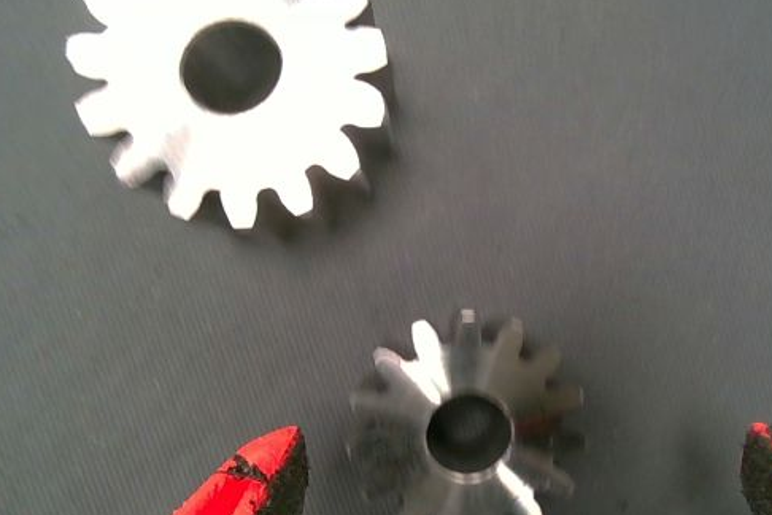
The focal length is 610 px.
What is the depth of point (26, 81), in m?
0.12
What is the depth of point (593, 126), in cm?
12.8
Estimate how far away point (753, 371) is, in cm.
13.1
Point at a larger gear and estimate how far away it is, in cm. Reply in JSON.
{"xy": [229, 72], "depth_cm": 10.4}
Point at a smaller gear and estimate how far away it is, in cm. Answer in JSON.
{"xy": [467, 429], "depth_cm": 11.8}
